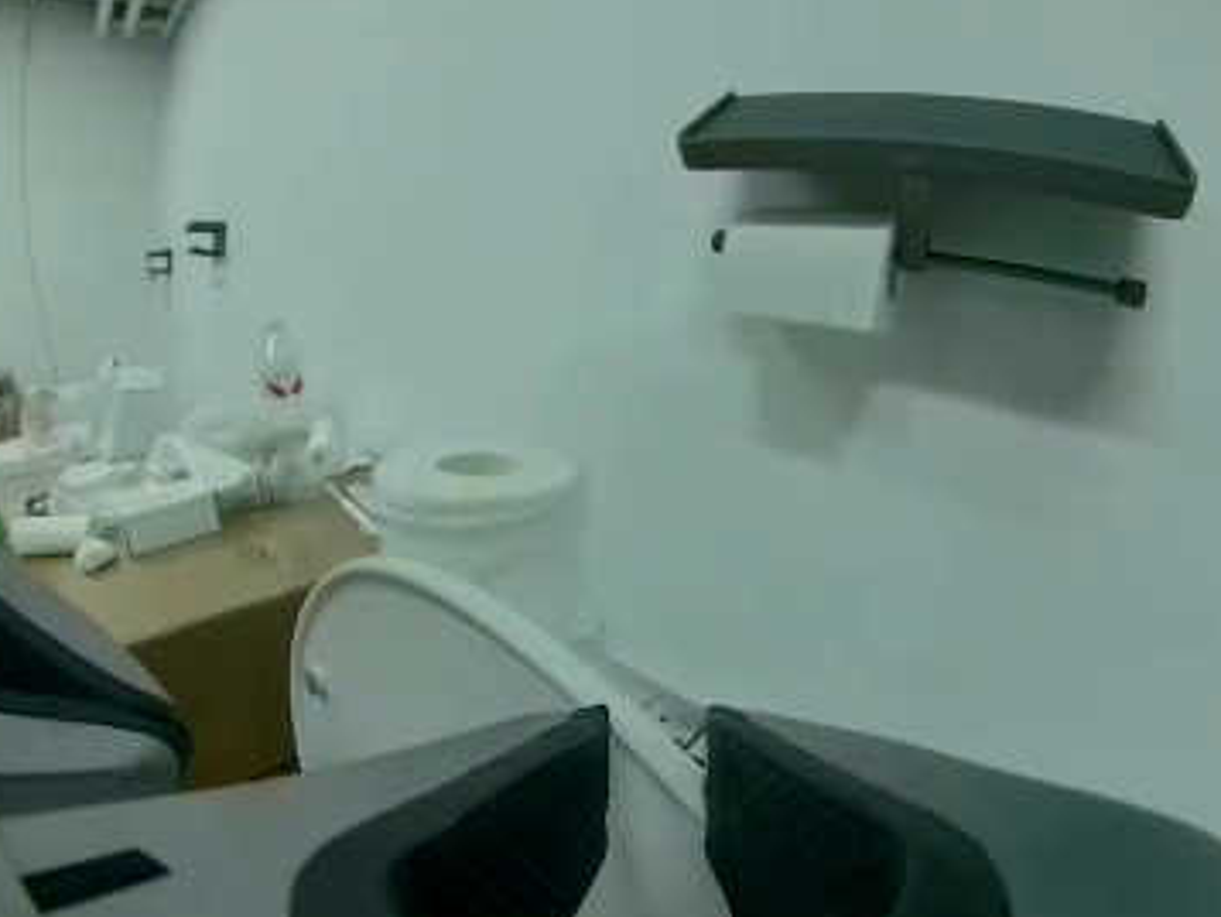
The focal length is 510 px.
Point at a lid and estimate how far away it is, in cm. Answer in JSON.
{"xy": [460, 477], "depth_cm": 23.2}
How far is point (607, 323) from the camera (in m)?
0.46
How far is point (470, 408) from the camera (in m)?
0.59
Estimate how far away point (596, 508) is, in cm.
51.0
